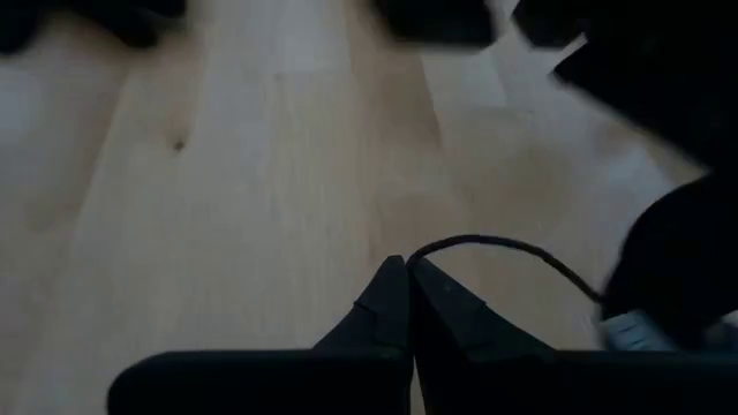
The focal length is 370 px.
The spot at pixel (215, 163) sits 0.18 metres from the camera.
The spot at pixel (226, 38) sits 0.23 metres from the camera.
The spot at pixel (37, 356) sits 0.14 metres from the camera.
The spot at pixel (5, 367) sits 0.14 metres from the camera.
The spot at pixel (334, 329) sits 0.06 metres from the camera.
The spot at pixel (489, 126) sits 0.20 metres from the camera.
